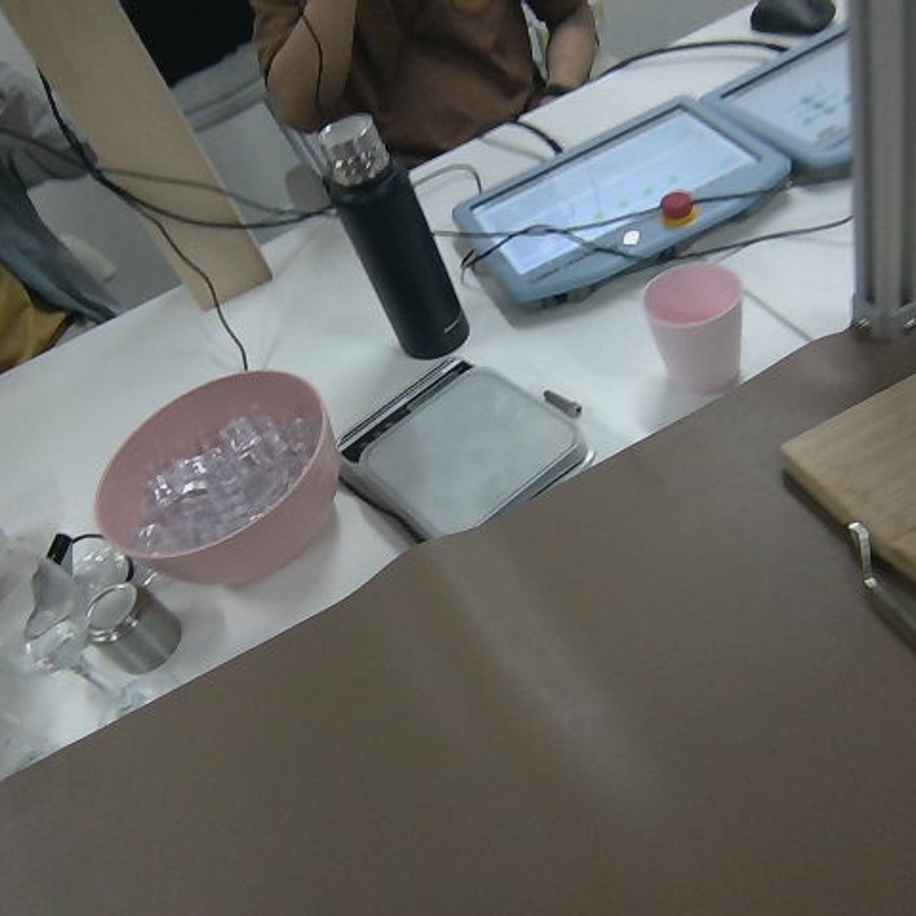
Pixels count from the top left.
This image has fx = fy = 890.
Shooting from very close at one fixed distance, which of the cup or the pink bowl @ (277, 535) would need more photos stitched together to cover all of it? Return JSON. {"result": "the pink bowl"}
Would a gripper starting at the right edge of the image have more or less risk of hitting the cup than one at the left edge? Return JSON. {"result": "more"}
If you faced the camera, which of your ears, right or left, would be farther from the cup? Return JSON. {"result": "right"}
